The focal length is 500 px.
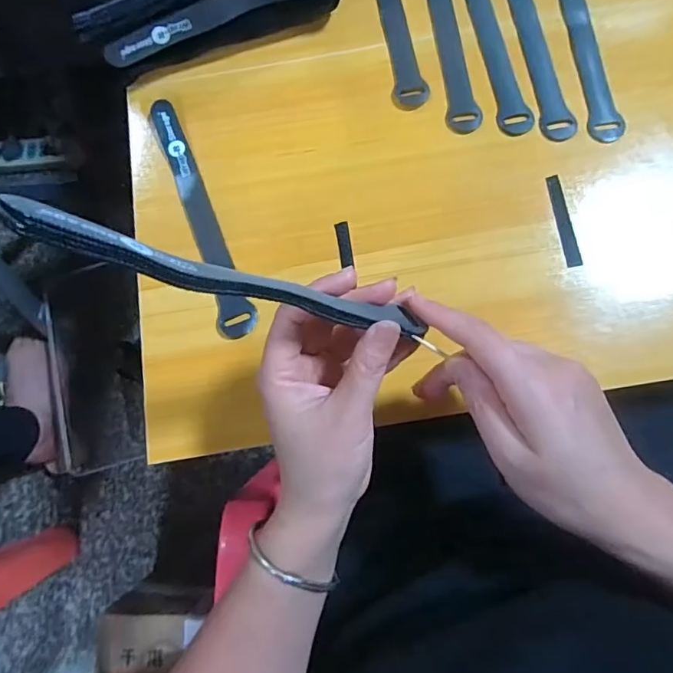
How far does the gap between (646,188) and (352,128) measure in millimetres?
228

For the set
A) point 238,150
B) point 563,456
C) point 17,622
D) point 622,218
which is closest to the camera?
point 563,456

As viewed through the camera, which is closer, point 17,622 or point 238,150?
point 238,150

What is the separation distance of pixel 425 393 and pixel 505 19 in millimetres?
331

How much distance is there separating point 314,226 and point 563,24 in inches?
10.83

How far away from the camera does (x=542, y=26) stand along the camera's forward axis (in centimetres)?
38.8

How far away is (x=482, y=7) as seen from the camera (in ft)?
1.295

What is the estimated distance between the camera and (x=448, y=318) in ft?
0.845

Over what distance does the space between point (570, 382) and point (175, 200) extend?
31.8 centimetres

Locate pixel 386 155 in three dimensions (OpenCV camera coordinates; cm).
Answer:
(4.0, -14.4, 37.7)

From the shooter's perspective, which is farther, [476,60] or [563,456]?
[476,60]

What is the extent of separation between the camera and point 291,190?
380mm

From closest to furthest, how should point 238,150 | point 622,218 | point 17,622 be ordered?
1. point 622,218
2. point 238,150
3. point 17,622

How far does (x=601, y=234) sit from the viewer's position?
355 mm

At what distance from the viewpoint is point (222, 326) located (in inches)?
14.28

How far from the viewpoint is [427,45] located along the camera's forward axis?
0.391 metres

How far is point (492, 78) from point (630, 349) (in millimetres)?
237

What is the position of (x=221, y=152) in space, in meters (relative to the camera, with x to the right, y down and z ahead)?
(-0.093, -0.149, 0.387)

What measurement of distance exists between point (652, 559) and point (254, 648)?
0.661ft

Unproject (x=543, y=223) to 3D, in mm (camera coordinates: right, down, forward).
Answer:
(155, -86, 359)

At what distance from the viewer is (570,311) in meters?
0.354

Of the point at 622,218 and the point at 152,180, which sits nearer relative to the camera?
the point at 622,218

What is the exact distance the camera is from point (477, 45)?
1.271 ft
